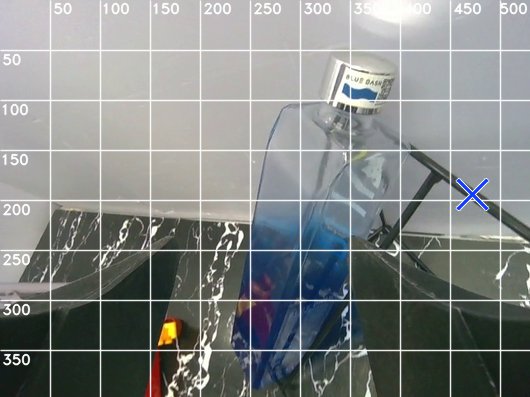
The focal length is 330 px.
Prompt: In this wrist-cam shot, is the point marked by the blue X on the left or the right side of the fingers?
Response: right

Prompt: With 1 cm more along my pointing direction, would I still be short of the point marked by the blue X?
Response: Yes.

